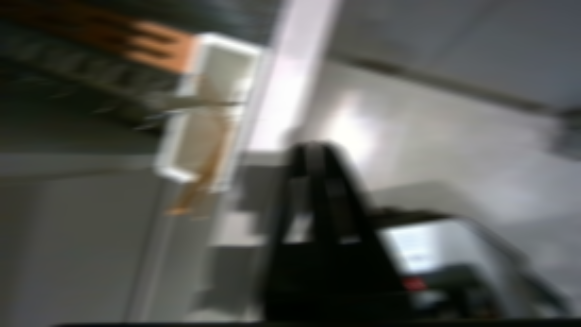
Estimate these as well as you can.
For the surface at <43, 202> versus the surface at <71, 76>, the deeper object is the surface at <71, 76>.
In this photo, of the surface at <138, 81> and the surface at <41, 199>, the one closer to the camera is the surface at <41, 199>.
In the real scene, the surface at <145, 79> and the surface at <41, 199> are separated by 21 cm, point to point.
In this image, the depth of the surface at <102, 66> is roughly 42 cm.
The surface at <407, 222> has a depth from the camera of 66 cm.
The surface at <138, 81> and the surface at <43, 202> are 21 cm apart.
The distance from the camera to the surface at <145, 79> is 43 cm.
